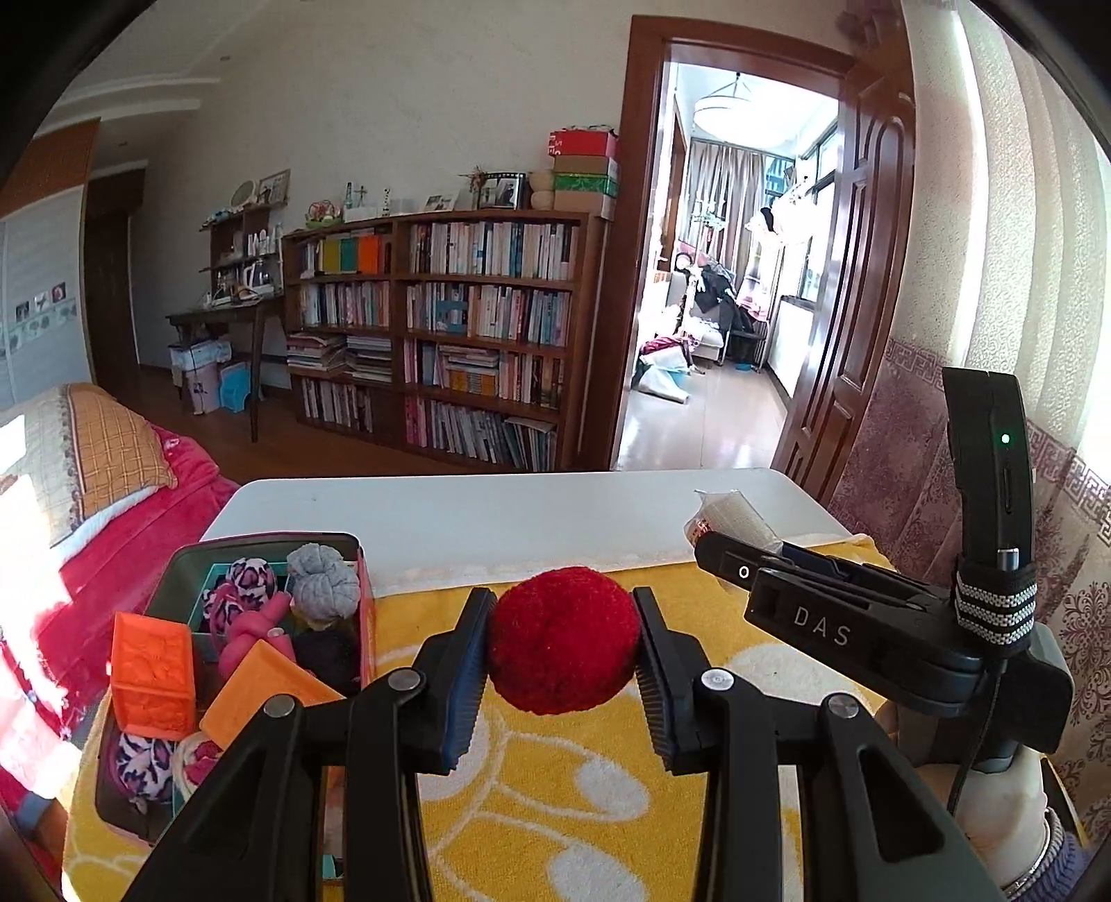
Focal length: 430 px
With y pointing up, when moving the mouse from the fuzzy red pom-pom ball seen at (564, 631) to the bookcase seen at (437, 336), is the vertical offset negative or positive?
positive
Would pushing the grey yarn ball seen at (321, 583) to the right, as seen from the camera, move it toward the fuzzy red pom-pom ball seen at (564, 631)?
yes
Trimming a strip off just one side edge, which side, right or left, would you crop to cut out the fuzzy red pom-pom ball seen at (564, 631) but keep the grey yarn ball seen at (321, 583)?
right
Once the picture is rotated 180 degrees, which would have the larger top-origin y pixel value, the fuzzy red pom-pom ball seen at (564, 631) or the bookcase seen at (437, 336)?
the bookcase
